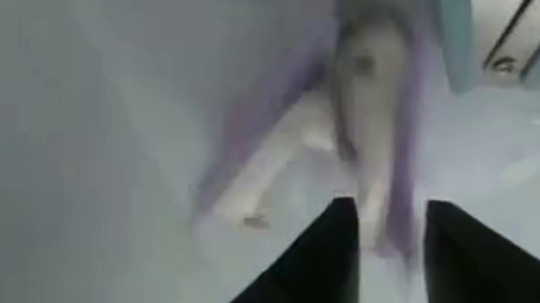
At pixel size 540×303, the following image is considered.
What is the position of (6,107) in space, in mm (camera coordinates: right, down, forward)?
(-60, -10, 138)

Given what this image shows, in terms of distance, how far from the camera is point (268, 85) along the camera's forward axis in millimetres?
126

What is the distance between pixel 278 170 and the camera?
0.139 metres

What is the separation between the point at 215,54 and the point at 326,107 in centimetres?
2.7

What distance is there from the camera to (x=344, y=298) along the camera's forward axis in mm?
72

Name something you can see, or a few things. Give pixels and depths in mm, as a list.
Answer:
- small pale purple-and-white stapler remover (330, 130): 130 mm

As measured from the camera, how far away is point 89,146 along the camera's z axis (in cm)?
14.4

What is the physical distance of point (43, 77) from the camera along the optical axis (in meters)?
0.133

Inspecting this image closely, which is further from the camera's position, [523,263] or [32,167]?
[32,167]

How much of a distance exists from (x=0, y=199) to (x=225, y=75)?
0.237ft

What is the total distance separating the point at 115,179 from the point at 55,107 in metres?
0.024

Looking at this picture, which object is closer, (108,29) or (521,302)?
(521,302)

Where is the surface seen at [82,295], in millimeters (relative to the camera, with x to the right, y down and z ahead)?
(-55, 42, 179)

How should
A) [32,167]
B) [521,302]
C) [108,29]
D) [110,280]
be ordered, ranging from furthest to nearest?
[110,280] > [32,167] > [108,29] > [521,302]

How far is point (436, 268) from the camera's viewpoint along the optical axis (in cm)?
9.3

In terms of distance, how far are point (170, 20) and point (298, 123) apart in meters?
0.035

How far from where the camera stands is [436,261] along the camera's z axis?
0.093 m

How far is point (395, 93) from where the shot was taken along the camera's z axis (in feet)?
0.400
